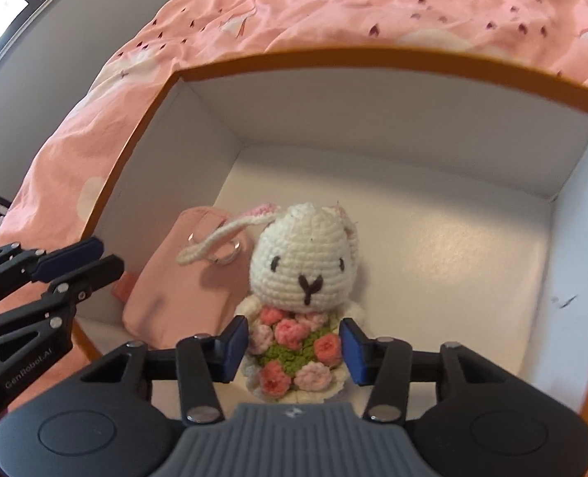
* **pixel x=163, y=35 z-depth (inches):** 18.8
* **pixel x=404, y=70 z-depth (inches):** 5.6
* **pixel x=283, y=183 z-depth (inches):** 10.8
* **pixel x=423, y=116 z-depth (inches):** 6.7
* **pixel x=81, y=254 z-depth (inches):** 6.9
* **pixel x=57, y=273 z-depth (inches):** 6.3
